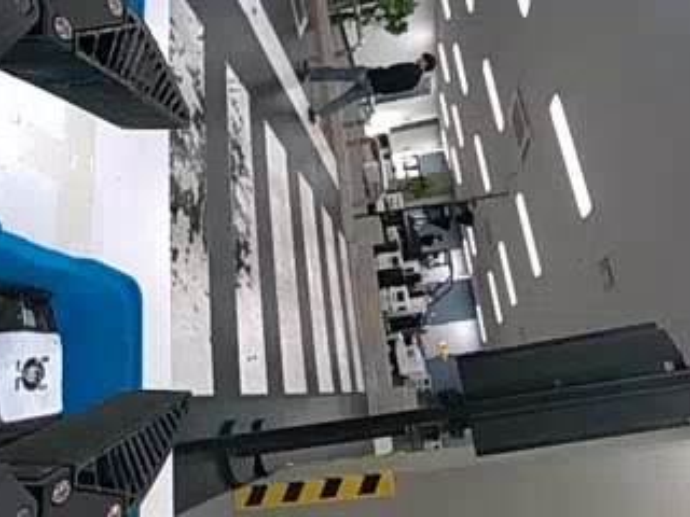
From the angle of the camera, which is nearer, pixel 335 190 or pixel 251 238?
pixel 251 238

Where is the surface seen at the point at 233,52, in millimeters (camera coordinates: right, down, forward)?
(-826, -1539, 3505)

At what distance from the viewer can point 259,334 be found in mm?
3053

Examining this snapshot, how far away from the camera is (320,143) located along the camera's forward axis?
6.396m

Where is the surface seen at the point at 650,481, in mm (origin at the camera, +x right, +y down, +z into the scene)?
(1319, 967, 1966)

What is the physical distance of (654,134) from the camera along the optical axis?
2982 mm

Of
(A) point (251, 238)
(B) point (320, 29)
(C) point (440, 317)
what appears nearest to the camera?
(A) point (251, 238)

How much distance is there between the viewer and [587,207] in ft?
13.982

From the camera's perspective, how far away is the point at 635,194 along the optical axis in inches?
133.25

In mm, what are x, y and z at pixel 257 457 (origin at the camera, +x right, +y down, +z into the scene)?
(-491, 1129, 2661)

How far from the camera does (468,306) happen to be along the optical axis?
36.556ft

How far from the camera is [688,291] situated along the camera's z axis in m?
2.880

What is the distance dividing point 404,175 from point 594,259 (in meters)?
5.072

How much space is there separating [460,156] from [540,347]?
746.5cm

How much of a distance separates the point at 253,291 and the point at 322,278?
202.4cm

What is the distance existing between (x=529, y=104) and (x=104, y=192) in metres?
5.884

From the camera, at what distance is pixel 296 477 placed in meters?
2.414

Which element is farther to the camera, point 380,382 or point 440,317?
point 440,317

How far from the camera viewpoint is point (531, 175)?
19.869 ft

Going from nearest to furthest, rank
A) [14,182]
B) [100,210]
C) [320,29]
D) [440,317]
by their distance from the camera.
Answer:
[14,182]
[100,210]
[320,29]
[440,317]

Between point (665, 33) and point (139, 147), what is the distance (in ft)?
10.513

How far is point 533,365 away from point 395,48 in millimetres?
8285

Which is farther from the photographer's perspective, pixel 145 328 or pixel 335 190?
pixel 335 190
